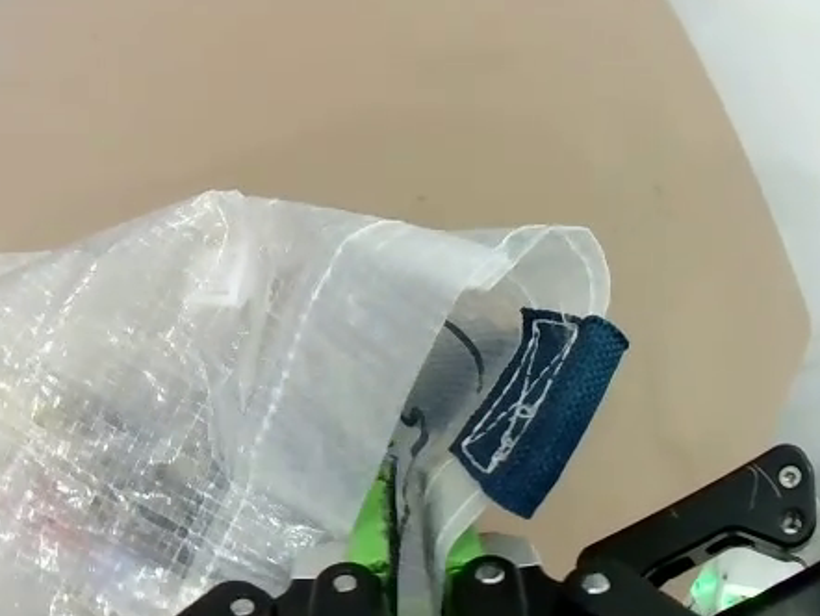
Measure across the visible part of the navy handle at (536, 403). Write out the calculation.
True size ≈ 4.0 cm
Edge pixels: (488, 497), (581, 317)
Size in the image = √((581 − 488)² + (497 − 317)²) = 203 px
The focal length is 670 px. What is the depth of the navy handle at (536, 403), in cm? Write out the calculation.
Depth = focal length × true size / size in the image = 670 × 4.0 / 203 = 13.2 cm
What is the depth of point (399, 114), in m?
0.392
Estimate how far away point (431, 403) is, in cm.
14.5
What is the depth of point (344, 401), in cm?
13.8
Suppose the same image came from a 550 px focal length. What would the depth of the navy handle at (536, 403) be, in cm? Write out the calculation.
Depth = focal length × true size / size in the image = 550 × 4.0 / 203 = 10.8 cm
